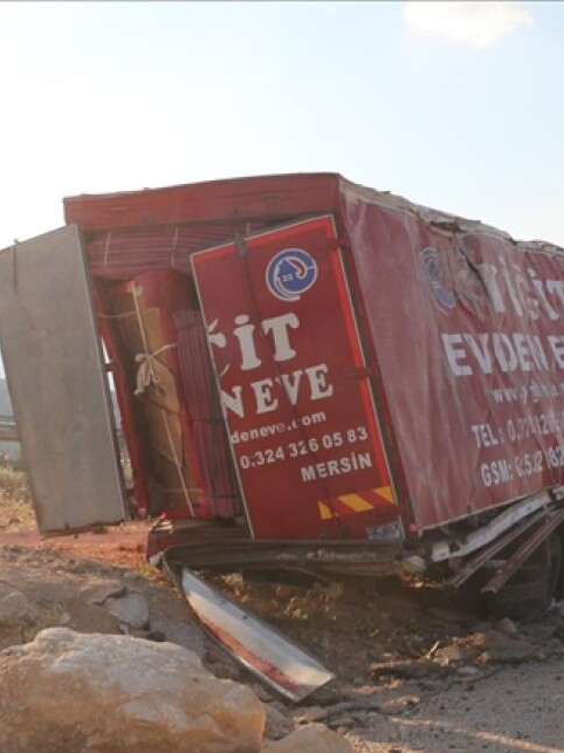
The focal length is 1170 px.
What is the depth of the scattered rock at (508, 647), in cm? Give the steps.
Endpoints: (484, 649), (538, 650)
Actual size ≈ 38.1 cm
Apparent size = √((538 - 484)² + (650 - 649)²) = 54 px
Depth = focal length · actual size / apparent size = 1170 · 38.1 / 54 = 825.5 cm
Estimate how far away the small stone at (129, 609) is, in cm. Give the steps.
Endpoints: (104, 609), (149, 609)
Actual size ≈ 29.0 cm
Apparent size = 149 - 104 = 45 px
Depth = focal length · actual size / apparent size = 1170 · 29.0 / 45 = 754.0 cm
